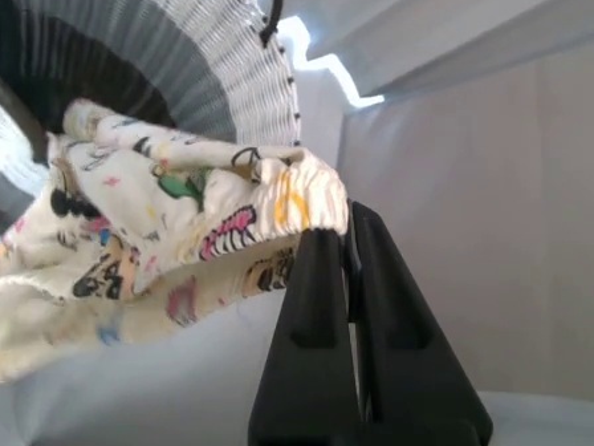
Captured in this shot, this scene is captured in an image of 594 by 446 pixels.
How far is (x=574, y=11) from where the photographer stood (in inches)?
38.35

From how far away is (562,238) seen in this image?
0.820 m

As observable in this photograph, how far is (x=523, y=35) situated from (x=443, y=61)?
0.204 m

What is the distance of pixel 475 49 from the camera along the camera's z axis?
3.673 feet

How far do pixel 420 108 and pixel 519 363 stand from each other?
72.3 centimetres

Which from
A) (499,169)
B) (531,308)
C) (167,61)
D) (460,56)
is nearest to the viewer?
(167,61)

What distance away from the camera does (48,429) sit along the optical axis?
28.03 inches

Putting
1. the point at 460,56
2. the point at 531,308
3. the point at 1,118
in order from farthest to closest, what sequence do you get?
the point at 460,56 → the point at 531,308 → the point at 1,118

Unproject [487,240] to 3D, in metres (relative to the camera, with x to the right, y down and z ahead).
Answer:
(0.410, 0.039, 0.919)

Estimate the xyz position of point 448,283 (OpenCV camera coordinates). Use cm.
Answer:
(33.1, 13.3, 93.4)

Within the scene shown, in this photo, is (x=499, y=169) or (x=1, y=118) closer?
(x=1, y=118)

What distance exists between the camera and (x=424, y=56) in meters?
1.183

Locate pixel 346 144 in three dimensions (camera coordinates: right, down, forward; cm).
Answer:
(15.0, -24.1, 131.5)

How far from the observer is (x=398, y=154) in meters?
1.177

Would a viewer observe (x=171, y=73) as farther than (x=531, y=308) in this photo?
No

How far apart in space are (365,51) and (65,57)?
80.6 cm

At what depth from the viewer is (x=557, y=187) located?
86.8cm

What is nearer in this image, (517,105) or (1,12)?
(1,12)

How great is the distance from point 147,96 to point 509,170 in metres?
0.771

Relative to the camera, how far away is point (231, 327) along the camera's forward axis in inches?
38.05

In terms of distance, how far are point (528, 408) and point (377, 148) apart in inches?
29.91

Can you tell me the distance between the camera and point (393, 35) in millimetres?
1155
